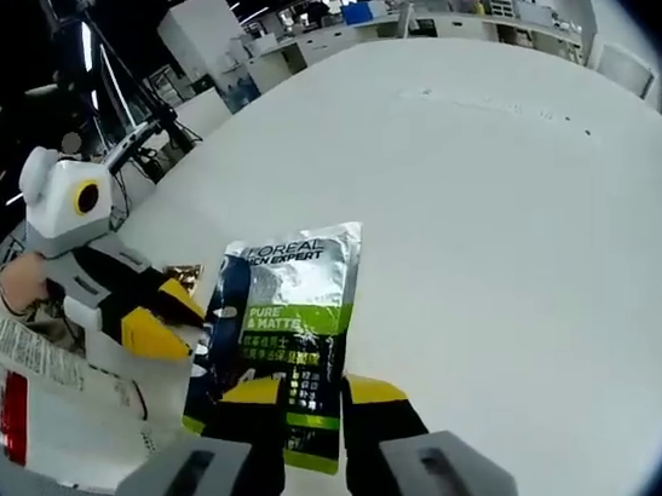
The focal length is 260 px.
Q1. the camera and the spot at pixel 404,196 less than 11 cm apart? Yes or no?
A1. No

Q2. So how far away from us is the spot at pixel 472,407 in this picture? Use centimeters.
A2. 9.1 cm

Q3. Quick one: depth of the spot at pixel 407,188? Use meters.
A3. 0.191 m

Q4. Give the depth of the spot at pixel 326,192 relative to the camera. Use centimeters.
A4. 22.0 cm

